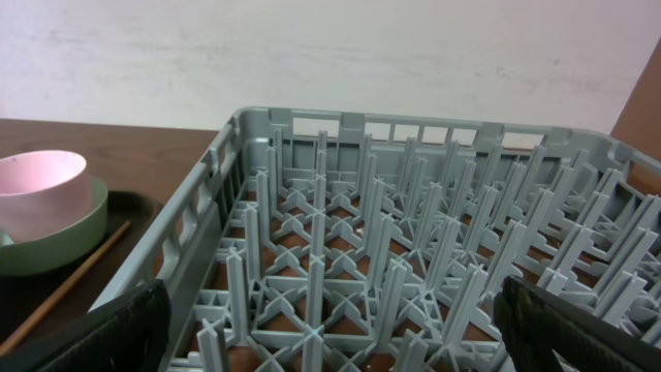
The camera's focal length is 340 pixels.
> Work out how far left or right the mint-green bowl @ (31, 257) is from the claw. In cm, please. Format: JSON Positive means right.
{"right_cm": -24.9}
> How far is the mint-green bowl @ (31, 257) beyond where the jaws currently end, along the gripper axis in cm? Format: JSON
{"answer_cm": 15.4}
